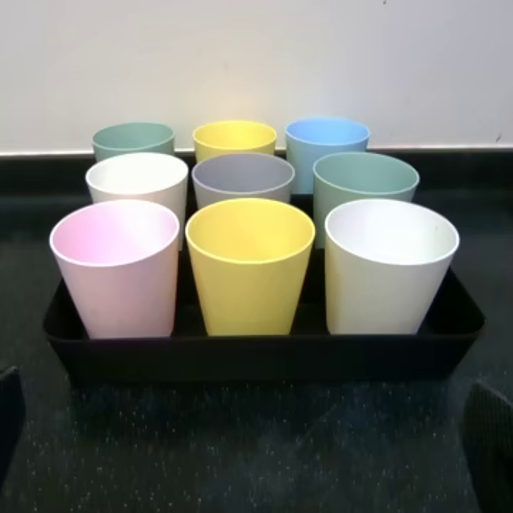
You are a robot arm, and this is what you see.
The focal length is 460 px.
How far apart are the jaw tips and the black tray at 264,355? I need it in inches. roughly 7.2in
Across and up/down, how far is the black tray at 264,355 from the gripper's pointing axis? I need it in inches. 0.7in right; 4.0in down
